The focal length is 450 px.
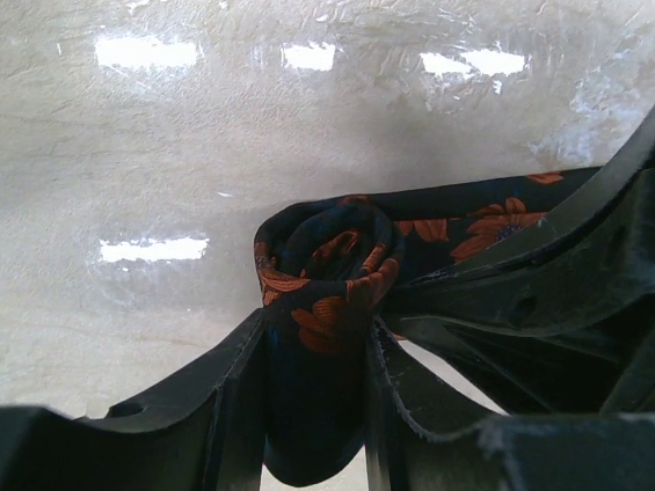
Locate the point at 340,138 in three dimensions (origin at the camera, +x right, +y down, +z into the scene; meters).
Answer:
(0.005, -0.043, 0.182)

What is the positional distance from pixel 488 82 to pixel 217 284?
14.1 centimetres

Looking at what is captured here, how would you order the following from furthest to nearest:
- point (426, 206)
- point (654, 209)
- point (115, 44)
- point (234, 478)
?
point (426, 206)
point (115, 44)
point (234, 478)
point (654, 209)

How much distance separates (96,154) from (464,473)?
17.2 centimetres

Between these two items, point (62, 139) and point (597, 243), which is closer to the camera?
point (597, 243)

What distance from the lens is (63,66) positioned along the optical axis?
163 millimetres

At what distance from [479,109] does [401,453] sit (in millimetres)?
155

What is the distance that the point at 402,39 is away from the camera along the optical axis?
17.4cm

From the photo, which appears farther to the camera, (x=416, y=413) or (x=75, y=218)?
(x=75, y=218)

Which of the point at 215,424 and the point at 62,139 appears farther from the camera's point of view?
the point at 62,139

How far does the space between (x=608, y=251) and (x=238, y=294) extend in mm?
149

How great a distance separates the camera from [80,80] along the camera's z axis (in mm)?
164

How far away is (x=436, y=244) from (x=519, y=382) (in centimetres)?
7.3

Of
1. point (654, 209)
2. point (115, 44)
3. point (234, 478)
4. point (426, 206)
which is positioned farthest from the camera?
point (426, 206)

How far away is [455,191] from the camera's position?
0.627 ft

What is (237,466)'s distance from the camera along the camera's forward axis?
98 mm

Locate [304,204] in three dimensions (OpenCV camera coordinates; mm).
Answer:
(-9, -15, 170)

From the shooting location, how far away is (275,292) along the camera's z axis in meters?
0.111

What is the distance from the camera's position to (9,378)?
194 millimetres

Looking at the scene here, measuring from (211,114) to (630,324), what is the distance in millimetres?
151

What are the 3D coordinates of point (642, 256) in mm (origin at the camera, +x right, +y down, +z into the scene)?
(45, 2, 63)

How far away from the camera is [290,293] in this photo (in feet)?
0.357

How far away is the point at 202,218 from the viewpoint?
0.605 ft
